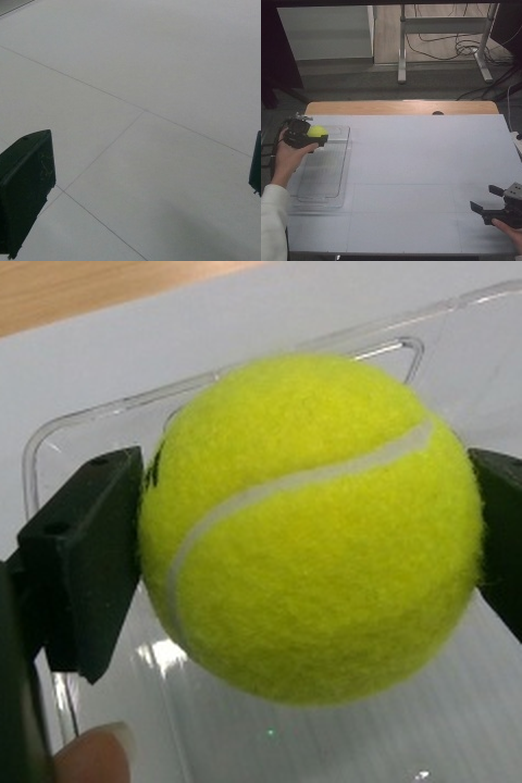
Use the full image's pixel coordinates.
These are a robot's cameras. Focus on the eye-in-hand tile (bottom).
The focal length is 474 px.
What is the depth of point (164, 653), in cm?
17.1
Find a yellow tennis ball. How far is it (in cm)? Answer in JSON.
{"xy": [312, 520], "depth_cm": 7.6}
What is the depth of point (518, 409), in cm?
20.5
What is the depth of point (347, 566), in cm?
7.7
